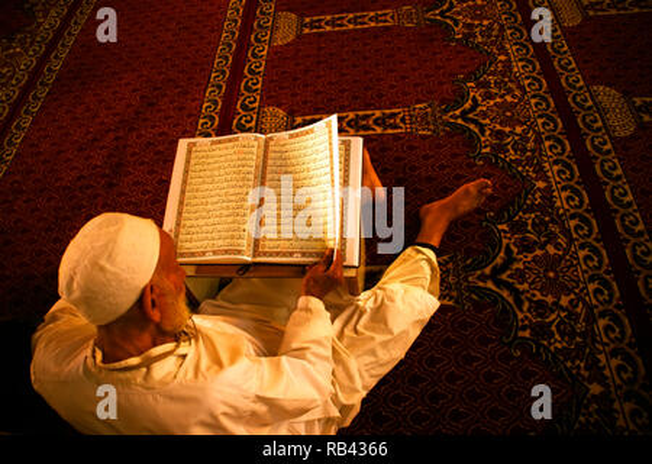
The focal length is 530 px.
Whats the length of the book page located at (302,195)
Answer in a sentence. It measures roughly 0.33 meters.
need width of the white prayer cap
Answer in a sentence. My estimate is 0.20 meters.
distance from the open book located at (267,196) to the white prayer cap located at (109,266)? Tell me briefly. About 0.44 meters.
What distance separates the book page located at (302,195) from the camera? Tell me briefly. About 1.25 meters.
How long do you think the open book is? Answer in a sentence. It's 0.47 meters long.
